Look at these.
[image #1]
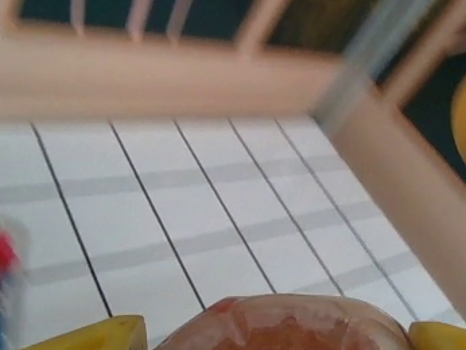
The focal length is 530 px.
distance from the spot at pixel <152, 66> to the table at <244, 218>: 9.4 inches
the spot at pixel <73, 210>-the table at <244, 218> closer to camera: The spot at pixel <73, 210>
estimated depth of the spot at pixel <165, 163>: 27.6 inches
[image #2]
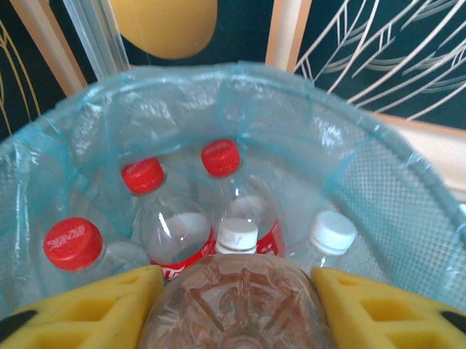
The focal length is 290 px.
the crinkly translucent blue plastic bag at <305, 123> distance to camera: 7.6 inches
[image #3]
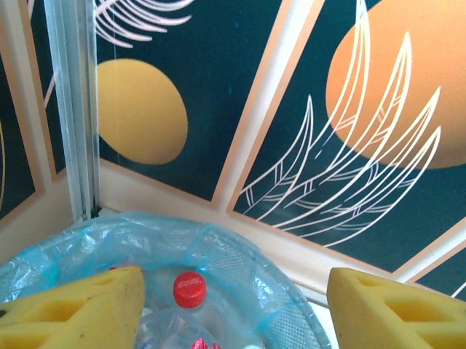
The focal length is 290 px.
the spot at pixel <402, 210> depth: 16.8 inches
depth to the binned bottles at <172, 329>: 8.4 inches
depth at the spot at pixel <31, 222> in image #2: 6.6 inches
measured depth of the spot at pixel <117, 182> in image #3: 21.6 inches
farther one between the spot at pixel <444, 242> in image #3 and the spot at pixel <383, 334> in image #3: The spot at pixel <444, 242> in image #3
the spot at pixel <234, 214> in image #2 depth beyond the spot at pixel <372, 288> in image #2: 7.1 inches
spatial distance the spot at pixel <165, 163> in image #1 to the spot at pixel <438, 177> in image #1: 17.5 inches
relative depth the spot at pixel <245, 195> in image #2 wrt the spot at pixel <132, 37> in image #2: -6.4 inches
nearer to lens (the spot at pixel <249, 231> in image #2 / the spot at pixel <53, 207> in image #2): The spot at pixel <53, 207> in image #2
